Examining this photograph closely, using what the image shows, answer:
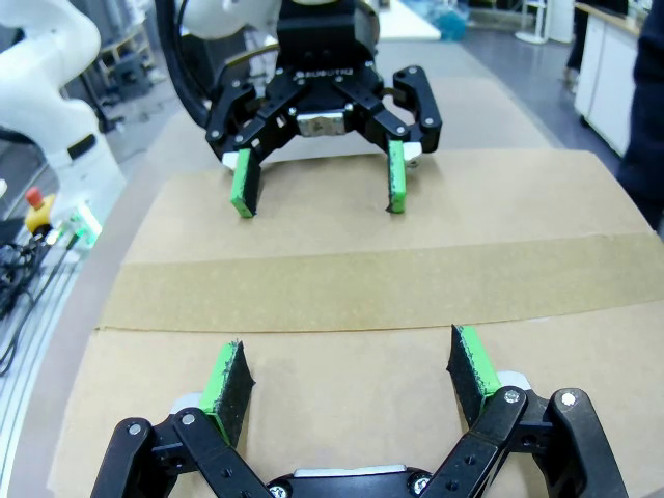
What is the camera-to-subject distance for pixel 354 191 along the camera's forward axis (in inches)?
9.33

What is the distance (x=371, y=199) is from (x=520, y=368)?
0.132 m

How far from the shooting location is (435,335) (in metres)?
0.152

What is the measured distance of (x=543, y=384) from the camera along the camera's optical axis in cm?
12.8

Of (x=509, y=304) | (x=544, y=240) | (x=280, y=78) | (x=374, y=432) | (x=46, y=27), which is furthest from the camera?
(x=46, y=27)

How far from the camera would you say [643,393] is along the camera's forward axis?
112 mm

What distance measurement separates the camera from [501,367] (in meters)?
0.136

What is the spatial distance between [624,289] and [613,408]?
68 millimetres

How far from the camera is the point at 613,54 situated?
5.281ft

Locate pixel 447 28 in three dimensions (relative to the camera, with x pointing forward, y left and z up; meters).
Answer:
(3.311, -1.196, 2.371)

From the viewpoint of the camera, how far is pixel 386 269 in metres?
0.180

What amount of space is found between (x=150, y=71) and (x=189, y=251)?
4.546m

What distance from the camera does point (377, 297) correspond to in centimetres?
16.9

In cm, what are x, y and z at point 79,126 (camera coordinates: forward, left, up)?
(47.8, 39.9, 20.6)

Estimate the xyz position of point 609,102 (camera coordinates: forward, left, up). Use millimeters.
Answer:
(1806, -1765, 986)

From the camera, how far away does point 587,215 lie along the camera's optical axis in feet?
0.664

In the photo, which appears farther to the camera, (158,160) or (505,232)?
(158,160)

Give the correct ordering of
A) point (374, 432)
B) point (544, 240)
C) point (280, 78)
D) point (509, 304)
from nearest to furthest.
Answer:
point (374, 432)
point (509, 304)
point (544, 240)
point (280, 78)

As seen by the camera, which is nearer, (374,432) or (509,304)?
(374,432)

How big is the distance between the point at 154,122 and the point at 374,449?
125.27 inches

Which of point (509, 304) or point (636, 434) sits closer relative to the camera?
point (636, 434)

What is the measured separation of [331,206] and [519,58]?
398.9 cm

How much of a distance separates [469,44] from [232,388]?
4363 mm
